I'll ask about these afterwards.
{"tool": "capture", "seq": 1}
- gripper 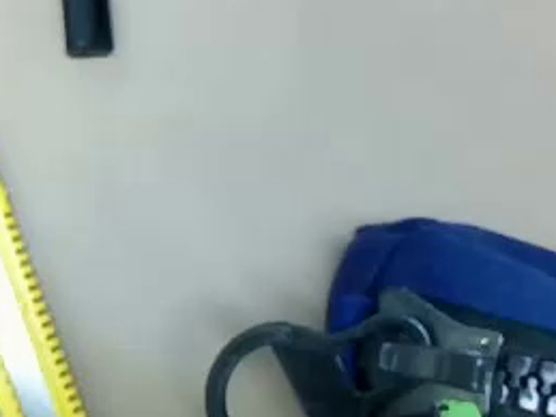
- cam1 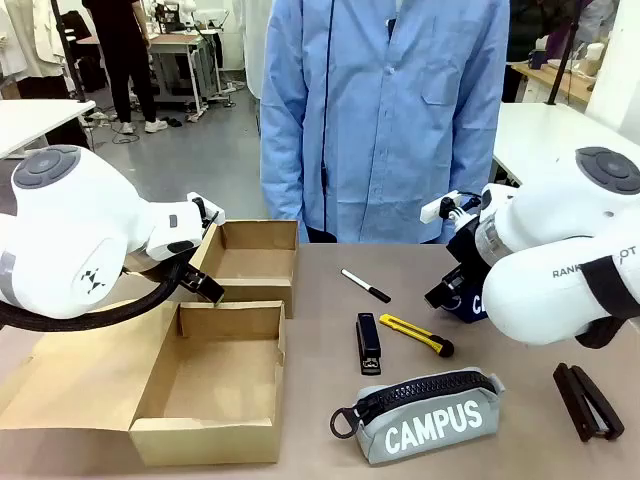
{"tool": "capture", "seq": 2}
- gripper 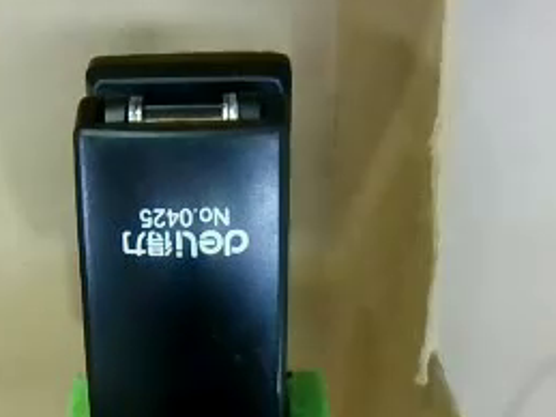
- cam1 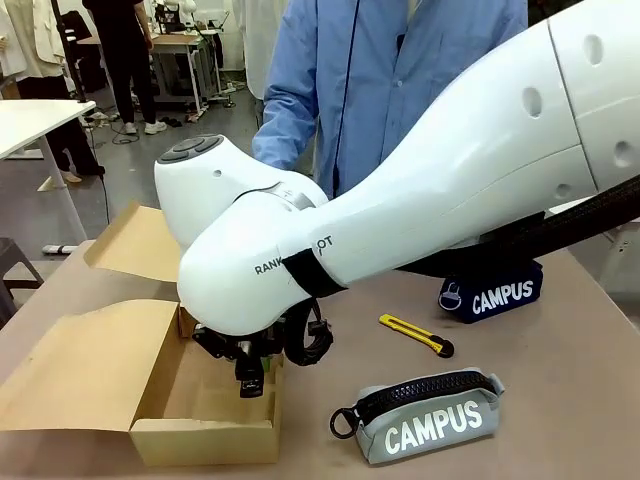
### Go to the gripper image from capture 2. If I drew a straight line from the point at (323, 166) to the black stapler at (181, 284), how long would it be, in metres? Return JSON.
{"answer_m": 0.103}

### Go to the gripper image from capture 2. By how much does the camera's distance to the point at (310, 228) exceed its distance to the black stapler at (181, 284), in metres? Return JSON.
{"answer_m": 0.102}

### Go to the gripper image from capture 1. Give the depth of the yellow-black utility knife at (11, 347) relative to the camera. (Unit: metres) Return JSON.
{"answer_m": 0.228}

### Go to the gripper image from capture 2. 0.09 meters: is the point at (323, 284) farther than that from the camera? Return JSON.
{"answer": true}

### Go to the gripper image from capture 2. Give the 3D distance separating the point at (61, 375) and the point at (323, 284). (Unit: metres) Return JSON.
{"answer_m": 0.078}

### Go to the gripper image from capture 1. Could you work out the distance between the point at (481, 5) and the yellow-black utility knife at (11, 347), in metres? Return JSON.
{"answer_m": 0.210}

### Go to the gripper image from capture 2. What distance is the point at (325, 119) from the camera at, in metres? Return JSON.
{"answer_m": 0.199}

